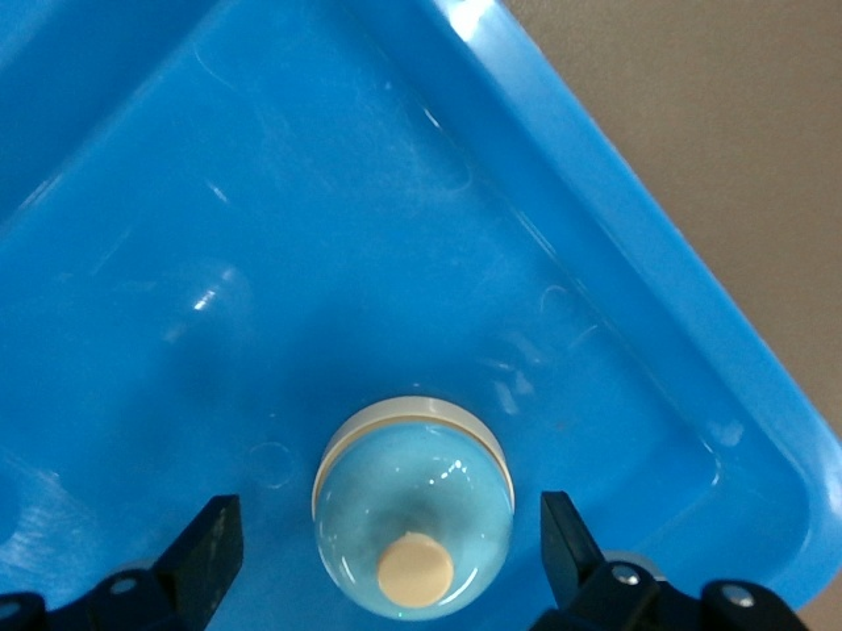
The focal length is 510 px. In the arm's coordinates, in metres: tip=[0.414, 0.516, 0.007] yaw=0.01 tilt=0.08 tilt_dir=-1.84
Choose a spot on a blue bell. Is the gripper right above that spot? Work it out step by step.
Blue bell: at (413, 493)
Spot straight below the gripper: (390, 502)
Gap right in the image ≈ 0.008 m
Gap up in the image ≈ 0.017 m
Image right, in the arm's axes = (cos(yaw), sin(yaw)) = (cos(0.01), sin(0.01)) = (1.000, 0.010)
Image up, in the arm's axes = (-sin(yaw), cos(yaw)) = (-0.010, 1.000)
Move = gap right × image right + gap up × image up = 0.008 × (1.000, 0.010) + 0.017 × (-0.010, 1.000) = (0.008, 0.017) m
Target = tip + move = (0.414, 0.516) + (0.008, 0.017) = (0.422, 0.533) m
Length of the move = √(0.008² + 0.017²) = 0.019 m
Lined up (within 0.02 m)? 0.019 < 0.02, so yes
